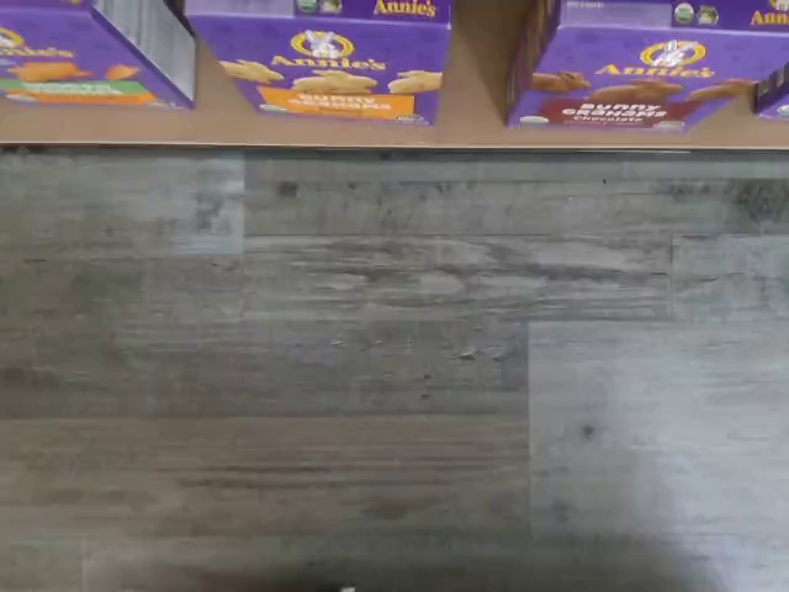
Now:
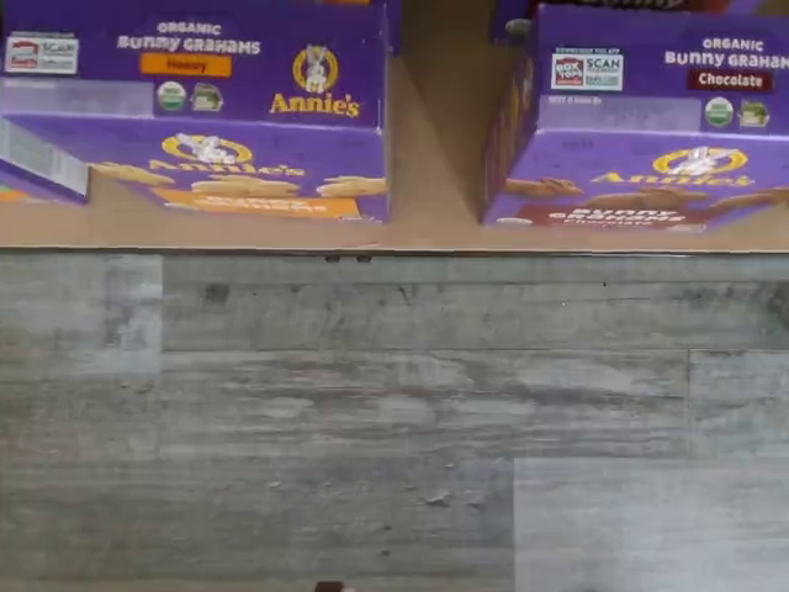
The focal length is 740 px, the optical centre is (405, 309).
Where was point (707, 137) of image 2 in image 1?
[676, 32]
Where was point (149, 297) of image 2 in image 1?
[233, 192]
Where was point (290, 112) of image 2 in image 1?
[387, 13]
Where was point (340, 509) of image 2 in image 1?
[390, 362]
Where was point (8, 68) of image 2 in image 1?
out of view
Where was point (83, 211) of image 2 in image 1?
[191, 115]
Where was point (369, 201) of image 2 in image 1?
[424, 99]
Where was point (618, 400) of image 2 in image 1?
[613, 275]
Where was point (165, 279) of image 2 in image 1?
[246, 177]
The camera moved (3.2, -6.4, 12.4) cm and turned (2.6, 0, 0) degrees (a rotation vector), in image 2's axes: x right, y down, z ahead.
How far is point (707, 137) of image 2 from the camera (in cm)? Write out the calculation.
Same point in image 1: (676, 32)
Lens distortion: small
Without the rotation = (676, 32) rotated by (-2.6, 0, 0) degrees = (672, 70)
Disparity in y = 70 − 137 = -67 px
Pixels from centre = 70 − 309 = -239 px
Depth = (focal length × move down − pixels from centre × move ahead) / disparity = (740 × (-6.4) − (-239) × 12.4) / (-67) = (-4736 − (-2963.6)) / (-67) = -1772.4 / (-67) = 26.5 cm
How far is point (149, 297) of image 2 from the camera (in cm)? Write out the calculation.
Same point in image 1: (233, 192)
Lens distortion: small
Without the rotation = (233, 192) rotated by (-2.6, 0, 0) degrees = (234, 226)
Disparity in x = 234 − 149 = 85 px
Pixels from centre = 234 − 405 = -171 px
Depth = (focal length × move right − pixels from centre × move ahead) / disparity = (740 × 3.2 − (-171) × 12.4) / 85 = (2368 − (-2120.4)) / 85 = 4488.4 / 85 = 52.8 cm
